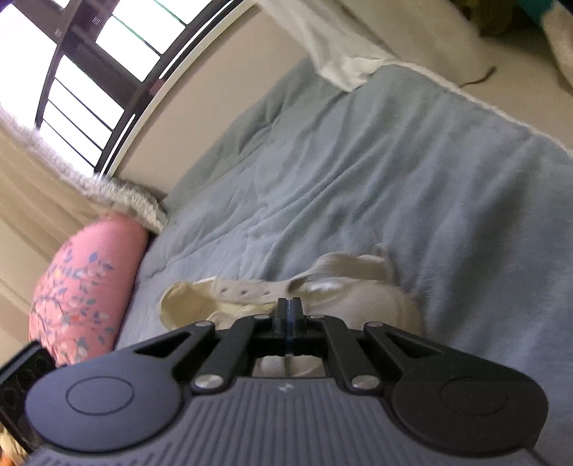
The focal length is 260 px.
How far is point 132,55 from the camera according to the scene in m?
0.629

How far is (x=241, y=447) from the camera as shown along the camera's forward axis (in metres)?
0.038

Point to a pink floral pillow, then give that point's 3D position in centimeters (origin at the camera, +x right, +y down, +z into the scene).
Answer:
(79,287), at (-64.3, 14.2, 63.3)

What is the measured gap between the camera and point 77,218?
0.973 metres

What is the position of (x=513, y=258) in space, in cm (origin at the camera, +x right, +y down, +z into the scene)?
(13.9, 1.0, 11.8)

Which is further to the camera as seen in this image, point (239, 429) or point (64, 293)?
point (64, 293)

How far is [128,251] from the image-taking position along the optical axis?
32.71 inches

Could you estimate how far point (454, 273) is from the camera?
5.89 inches

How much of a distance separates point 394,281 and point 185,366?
0.179 m

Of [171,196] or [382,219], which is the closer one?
[382,219]

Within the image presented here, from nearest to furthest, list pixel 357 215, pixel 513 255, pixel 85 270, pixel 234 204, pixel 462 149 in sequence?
pixel 513 255 → pixel 462 149 → pixel 357 215 → pixel 234 204 → pixel 85 270

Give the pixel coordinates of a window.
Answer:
(90,65)

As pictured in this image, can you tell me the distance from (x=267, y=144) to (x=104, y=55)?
2.525 feet

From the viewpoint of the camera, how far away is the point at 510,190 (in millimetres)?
127

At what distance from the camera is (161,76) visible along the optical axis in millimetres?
695

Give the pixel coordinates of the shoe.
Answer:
(322, 287)

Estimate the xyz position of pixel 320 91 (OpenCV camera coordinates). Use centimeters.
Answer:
(8.0, -34.7, 54.3)

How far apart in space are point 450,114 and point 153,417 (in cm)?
34.5

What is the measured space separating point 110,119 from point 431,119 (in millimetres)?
1061

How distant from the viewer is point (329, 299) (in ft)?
0.469
